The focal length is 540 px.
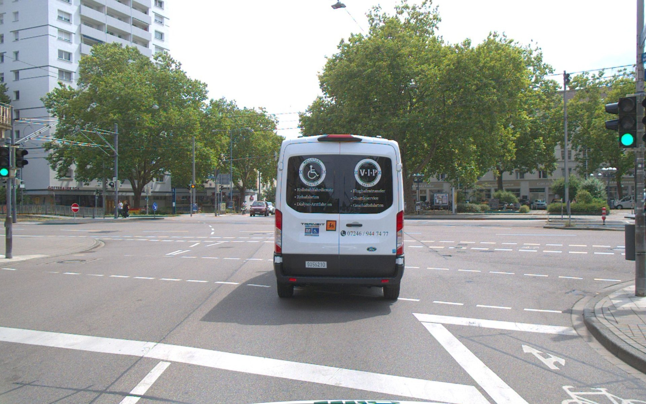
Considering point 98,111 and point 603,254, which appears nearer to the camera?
point 603,254

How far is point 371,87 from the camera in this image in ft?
160

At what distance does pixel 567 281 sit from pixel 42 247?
55.5 ft

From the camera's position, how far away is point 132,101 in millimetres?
64829

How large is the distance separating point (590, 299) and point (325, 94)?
195ft

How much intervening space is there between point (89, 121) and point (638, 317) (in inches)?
3033

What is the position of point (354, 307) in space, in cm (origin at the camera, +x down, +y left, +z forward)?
(155, -40, 813)

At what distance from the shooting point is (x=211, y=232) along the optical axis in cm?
2610

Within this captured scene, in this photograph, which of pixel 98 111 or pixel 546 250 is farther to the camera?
pixel 98 111

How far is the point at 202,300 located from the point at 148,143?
209 feet

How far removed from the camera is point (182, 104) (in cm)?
7310

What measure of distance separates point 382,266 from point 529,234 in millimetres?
15104

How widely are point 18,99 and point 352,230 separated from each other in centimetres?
8651

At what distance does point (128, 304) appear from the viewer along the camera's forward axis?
831 cm

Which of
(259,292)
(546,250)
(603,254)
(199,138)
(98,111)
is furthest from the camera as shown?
(199,138)

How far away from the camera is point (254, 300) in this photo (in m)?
8.57

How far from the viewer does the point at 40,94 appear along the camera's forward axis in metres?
77.8

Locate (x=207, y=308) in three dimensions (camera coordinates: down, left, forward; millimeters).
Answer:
(1528, 1772, 7936)

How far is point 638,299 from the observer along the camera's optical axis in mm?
8580

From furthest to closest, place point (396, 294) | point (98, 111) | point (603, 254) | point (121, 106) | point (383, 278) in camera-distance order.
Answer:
point (98, 111) > point (121, 106) > point (603, 254) > point (396, 294) > point (383, 278)

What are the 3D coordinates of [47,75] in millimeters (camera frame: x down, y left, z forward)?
(-16655, 39736, 77015)

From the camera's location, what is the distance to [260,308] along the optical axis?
7928 millimetres

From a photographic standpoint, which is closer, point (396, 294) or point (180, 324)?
point (180, 324)
